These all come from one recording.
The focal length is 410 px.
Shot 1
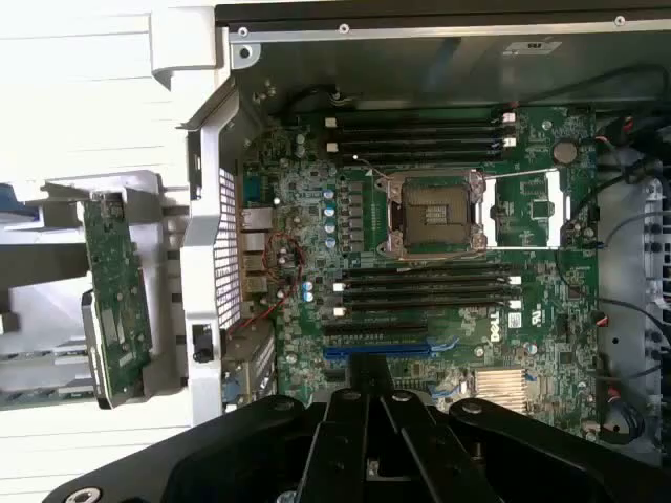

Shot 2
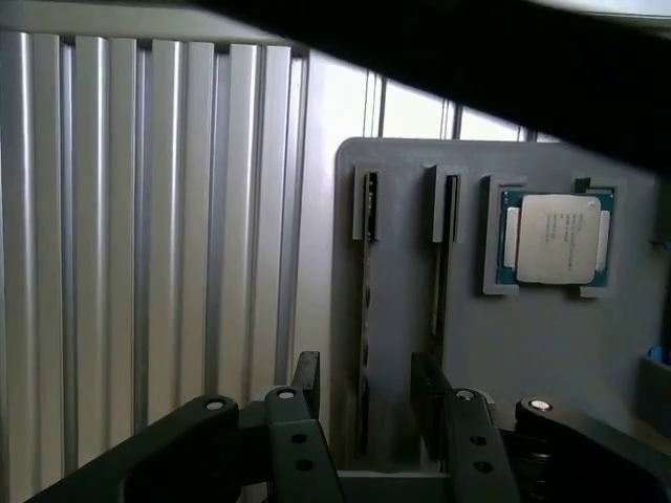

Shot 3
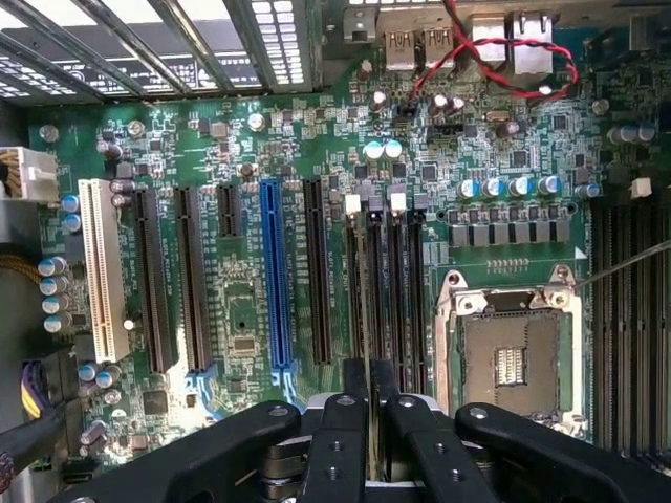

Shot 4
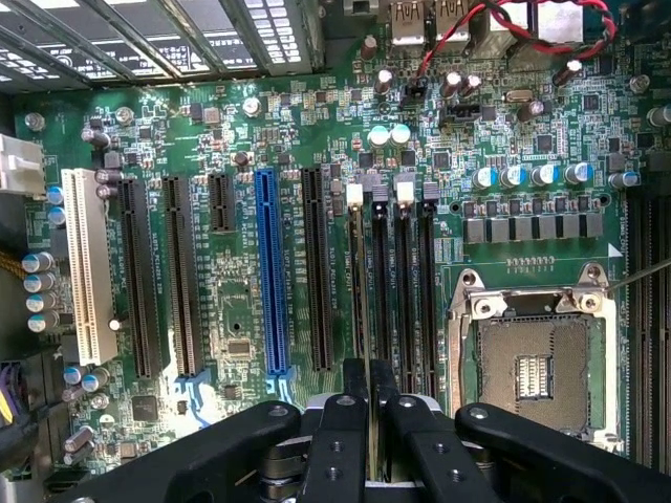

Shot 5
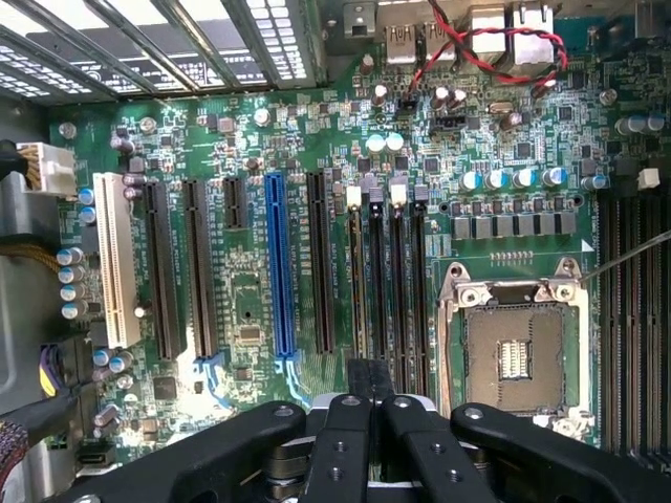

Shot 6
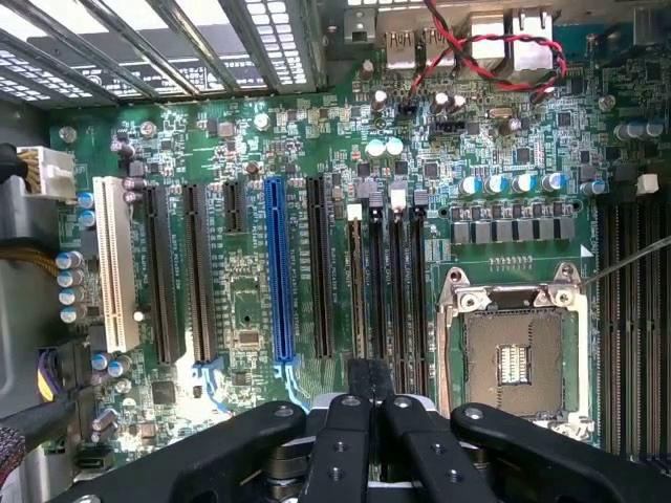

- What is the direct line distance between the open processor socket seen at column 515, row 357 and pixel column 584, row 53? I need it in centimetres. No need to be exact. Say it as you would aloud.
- Sixteen centimetres.
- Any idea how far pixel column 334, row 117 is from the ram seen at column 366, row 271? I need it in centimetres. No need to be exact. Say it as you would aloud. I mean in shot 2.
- Eight centimetres.
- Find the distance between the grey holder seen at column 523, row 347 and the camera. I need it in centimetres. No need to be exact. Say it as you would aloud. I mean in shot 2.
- Twenty-one centimetres.
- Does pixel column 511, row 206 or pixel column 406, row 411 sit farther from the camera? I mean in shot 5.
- Pixel column 511, row 206.
